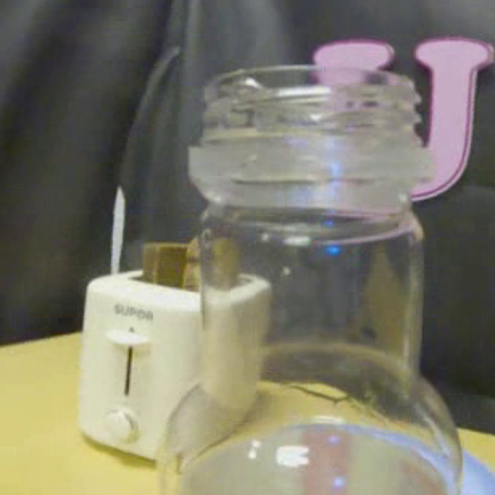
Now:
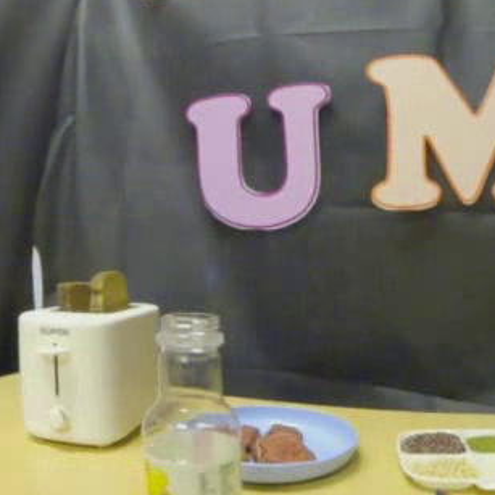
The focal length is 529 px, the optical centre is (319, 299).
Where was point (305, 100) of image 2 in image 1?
[462, 58]
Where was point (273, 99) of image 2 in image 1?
[422, 52]
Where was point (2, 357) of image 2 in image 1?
[66, 312]
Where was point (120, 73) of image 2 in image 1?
[238, 6]
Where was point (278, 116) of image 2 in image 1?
[426, 73]
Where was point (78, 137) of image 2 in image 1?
[184, 73]
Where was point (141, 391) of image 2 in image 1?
[231, 393]
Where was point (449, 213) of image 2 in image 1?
out of view
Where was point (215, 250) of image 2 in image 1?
hidden
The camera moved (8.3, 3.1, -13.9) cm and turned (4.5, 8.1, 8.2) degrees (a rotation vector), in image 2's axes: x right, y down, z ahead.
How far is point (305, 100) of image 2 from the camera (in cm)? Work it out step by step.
Match in image 1: (462, 58)
Lens distortion: too large to triangulate
Estimated depth ≈ 92.5 cm
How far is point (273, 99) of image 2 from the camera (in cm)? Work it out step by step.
Match in image 1: (422, 52)
Lens distortion: too large to triangulate
Estimated depth ≈ 94.8 cm
